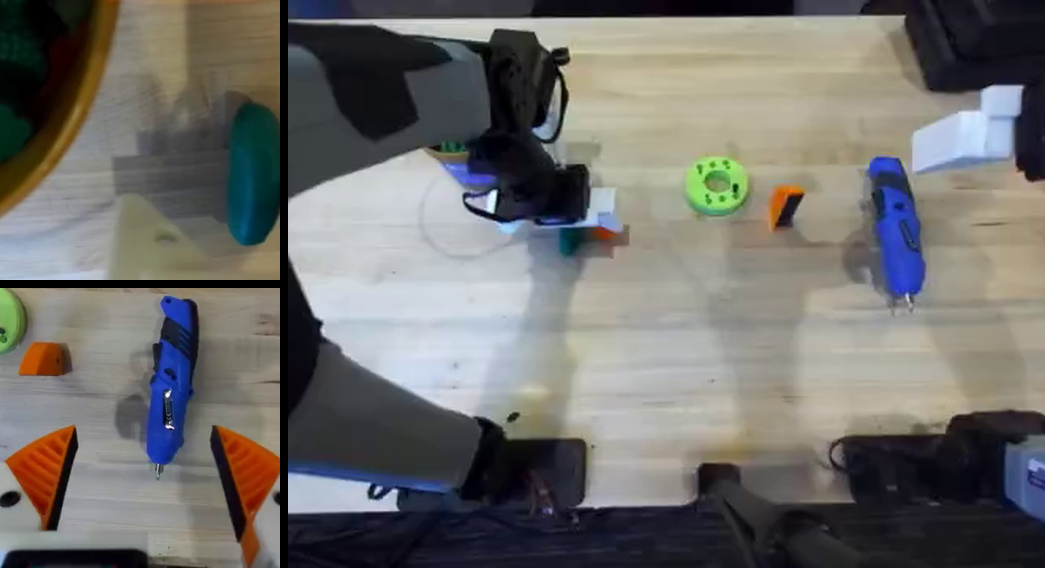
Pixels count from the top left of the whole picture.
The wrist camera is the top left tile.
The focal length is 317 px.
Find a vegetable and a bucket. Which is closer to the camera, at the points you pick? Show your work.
Vegetable: at (256, 173), depth: about 15.1 cm
Bucket: at (30, 166), depth: about 6.8 cm
Compare the depths: 6.8 < 15.1
Closer to the camera: bucket
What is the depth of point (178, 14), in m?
0.14
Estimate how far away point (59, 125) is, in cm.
6.4
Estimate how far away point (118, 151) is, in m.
0.18
